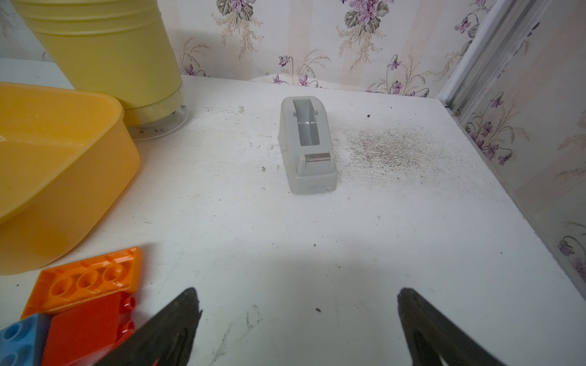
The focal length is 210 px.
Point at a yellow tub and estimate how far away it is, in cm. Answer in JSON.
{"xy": [68, 149], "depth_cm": 24.2}
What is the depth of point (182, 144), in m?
0.267
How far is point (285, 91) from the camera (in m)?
0.370
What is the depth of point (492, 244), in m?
0.202
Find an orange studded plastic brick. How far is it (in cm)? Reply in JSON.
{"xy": [72, 284], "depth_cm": 15.0}
